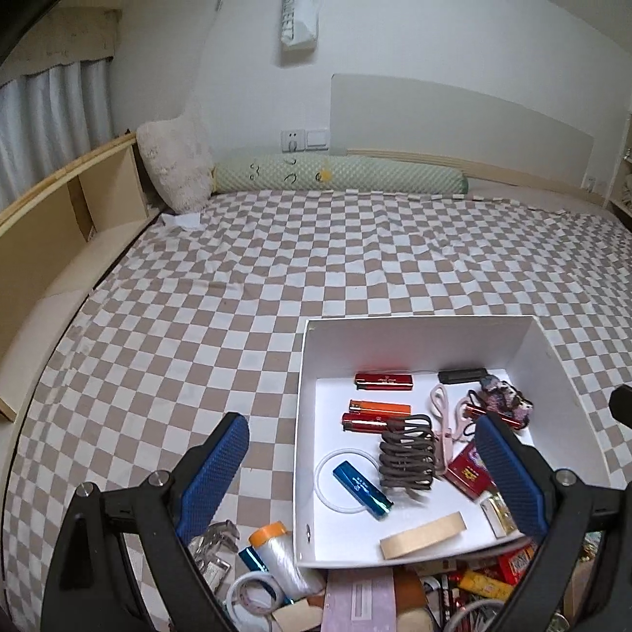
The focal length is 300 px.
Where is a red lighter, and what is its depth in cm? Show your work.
Location: (384, 379)
Opposite edges: (354, 381), (412, 382)
Apparent size = sqrt((412 - 354)^2 + (382 - 381)^2) = 58 px
True size: about 8.2 cm
Distance = focal length * true size / apparent size = 300 * 8.2 / 58 = 42.4 cm
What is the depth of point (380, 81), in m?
0.748
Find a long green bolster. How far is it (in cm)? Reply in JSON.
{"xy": [338, 173], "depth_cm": 88.6}
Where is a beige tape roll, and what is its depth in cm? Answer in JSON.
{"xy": [423, 535], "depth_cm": 24.0}
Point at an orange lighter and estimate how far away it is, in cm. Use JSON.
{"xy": [378, 407], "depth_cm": 38.3}
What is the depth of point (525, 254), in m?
0.687
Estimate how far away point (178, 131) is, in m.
0.615
